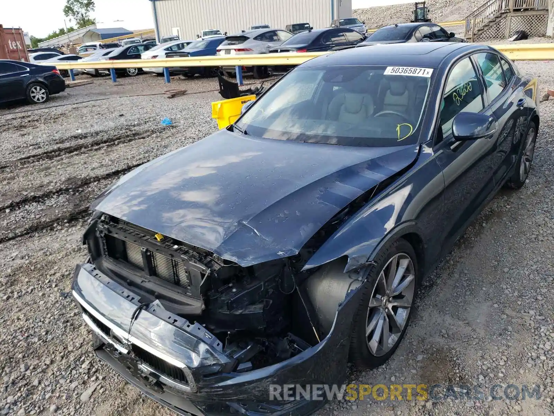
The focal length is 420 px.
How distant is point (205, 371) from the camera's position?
1854mm

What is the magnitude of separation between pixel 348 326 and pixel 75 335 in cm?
206

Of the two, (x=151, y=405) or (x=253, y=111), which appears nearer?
(x=151, y=405)

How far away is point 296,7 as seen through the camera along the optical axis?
105ft

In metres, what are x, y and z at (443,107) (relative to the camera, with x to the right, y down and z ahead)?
(1.20, -0.72, 3.07)

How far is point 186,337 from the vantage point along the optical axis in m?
1.91

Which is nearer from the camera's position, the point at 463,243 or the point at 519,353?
the point at 519,353

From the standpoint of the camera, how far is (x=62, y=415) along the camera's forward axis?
244 centimetres

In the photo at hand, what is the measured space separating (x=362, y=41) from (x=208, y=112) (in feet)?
24.4

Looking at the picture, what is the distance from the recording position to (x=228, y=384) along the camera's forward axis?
1.87 meters

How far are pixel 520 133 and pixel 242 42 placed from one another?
12.9 metres

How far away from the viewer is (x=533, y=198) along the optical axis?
15.2 ft

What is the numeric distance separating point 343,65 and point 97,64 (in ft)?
53.7

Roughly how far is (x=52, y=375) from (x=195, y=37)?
36677 mm

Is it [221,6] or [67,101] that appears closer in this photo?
[67,101]

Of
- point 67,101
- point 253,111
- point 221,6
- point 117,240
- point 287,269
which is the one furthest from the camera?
point 221,6

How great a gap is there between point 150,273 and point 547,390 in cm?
231

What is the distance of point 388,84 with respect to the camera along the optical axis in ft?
10.7

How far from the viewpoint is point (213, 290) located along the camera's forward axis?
2.09 m

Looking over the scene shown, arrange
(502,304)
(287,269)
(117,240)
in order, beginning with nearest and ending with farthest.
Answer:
1. (287,269)
2. (117,240)
3. (502,304)

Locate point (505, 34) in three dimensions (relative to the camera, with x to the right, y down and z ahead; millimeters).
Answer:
(11850, -8997, 21984)

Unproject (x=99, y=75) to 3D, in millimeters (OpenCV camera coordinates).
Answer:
(-8401, -6282, 20125)

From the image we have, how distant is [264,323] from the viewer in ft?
6.80
